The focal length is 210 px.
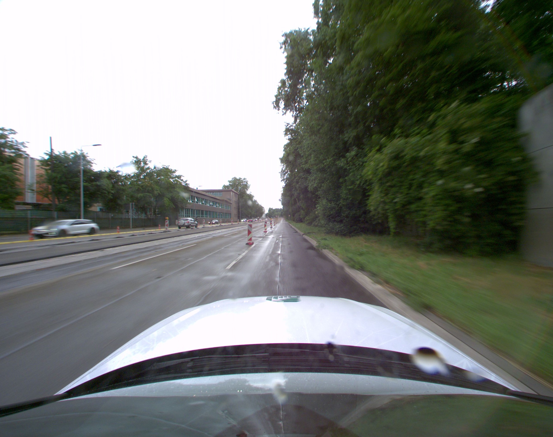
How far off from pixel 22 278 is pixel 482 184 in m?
12.6

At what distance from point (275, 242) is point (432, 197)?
9.15 meters

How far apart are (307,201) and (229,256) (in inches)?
904

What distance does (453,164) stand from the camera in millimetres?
6107

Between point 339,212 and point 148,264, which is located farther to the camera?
point 339,212

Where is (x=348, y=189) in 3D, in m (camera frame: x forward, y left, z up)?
(13.92, -4.61, 1.86)

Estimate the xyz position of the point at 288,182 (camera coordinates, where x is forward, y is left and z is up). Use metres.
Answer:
(62.15, -2.56, 10.15)

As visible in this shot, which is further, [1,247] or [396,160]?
[1,247]

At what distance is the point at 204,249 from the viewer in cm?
1031

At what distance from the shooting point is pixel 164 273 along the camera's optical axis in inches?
239

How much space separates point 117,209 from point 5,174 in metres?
13.8

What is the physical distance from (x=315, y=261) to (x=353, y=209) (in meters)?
7.58

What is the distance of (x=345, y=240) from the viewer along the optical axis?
1137cm

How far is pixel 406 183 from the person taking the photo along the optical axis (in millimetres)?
7224

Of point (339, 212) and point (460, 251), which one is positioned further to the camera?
point (339, 212)

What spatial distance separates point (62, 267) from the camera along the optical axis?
665 centimetres

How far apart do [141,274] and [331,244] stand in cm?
783

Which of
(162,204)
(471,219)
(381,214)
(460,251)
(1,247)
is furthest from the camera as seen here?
(162,204)

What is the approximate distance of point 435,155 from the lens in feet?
20.8

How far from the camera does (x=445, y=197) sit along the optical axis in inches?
242

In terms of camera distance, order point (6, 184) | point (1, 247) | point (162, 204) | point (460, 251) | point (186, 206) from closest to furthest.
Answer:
point (460, 251)
point (1, 247)
point (6, 184)
point (162, 204)
point (186, 206)

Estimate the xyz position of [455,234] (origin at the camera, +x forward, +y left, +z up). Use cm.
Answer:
(724, -612, -59)

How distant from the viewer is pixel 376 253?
7380mm
